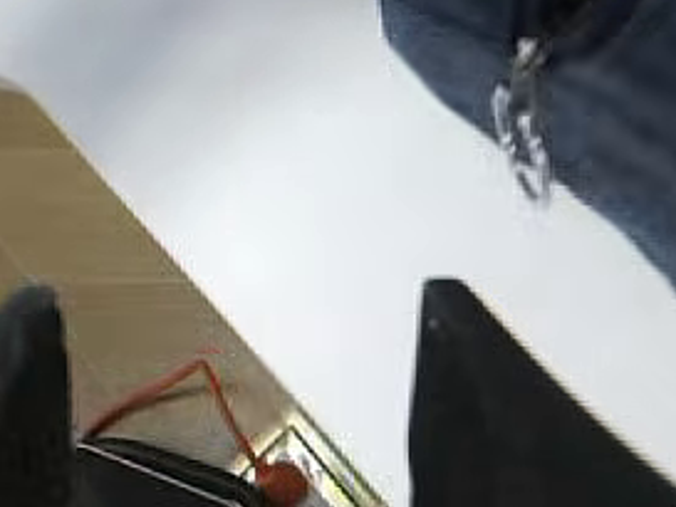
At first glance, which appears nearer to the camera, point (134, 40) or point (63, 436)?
point (63, 436)

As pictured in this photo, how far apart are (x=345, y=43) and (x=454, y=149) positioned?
0.051 m

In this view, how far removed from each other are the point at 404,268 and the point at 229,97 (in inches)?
3.25

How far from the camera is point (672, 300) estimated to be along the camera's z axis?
34.9cm

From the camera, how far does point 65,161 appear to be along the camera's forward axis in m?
1.250

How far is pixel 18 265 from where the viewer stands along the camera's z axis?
4.106 feet

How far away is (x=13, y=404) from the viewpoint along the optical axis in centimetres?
9.5

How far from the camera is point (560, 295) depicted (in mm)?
357

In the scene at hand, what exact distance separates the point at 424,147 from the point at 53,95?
0.439ft

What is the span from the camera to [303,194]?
383 millimetres

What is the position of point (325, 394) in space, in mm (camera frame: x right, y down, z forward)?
(-4, 42, 371)

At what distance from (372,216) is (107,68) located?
109 mm

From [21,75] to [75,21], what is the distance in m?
0.028

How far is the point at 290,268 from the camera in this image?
0.380 m

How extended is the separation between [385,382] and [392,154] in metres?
0.069

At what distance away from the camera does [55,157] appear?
1254 mm

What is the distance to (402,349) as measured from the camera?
367 mm

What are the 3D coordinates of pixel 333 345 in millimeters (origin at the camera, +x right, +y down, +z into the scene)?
(-2, 27, 373)

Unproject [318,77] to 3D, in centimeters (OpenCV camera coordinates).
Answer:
(-0.6, -5.7, 38.9)
